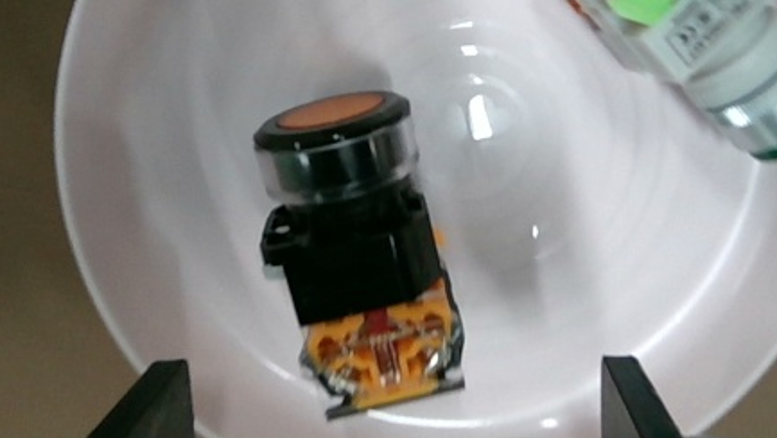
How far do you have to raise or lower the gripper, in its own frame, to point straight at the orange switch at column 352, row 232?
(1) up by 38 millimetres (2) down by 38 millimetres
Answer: 1
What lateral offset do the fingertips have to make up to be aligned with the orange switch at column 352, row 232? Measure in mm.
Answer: left by 8 millimetres
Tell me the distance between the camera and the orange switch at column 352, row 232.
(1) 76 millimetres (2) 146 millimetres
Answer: 2
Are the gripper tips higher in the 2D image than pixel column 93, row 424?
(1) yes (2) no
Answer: 1
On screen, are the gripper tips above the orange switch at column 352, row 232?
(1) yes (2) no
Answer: 2
